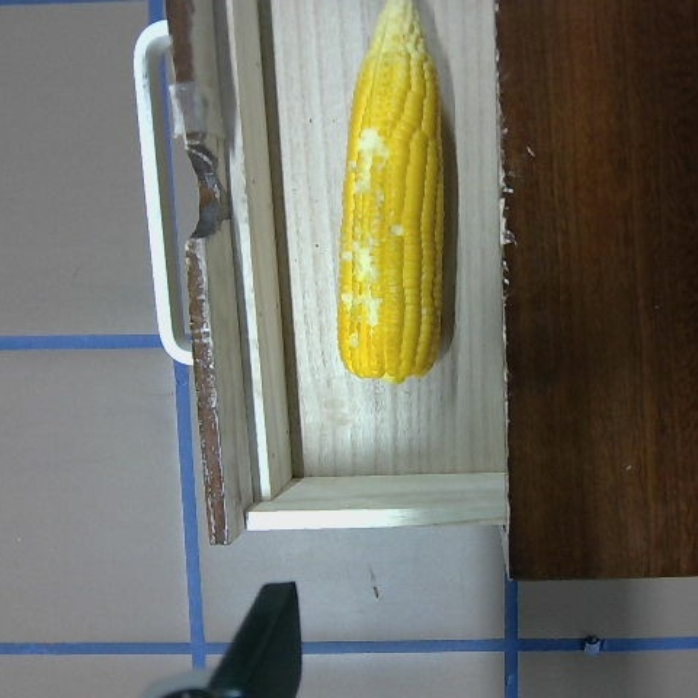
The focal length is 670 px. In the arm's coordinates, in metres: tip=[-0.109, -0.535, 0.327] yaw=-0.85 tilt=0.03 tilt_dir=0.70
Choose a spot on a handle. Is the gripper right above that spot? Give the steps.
Handle: pixel (154, 42)
Going straight down, the gripper lands at: (473, 425)
Error right in the picture ≈ -0.149 m
Error up in the picture ≈ 0.196 m
Picture right, in the arm's axes = (cos(yaw), sin(yaw)) = (cos(-0.85), sin(-0.85)) = (0.660, -0.751)
Picture up, in the arm's axes = (-sin(yaw), cos(yaw)) = (0.751, 0.660)
Move = error right × picture right + error up × picture up = -0.149 × (0.660, -0.751) + 0.196 × (0.751, 0.660) = (0.049, 0.241) m
New position = tip + move = (-0.109, -0.535) + (0.049, 0.241) = (-0.060, -0.294) m
Length of the move = √(0.049² + 0.241²) = 0.246 m
Lined up (within 0.02 m)? 0.246 ≥ 0.02, so no
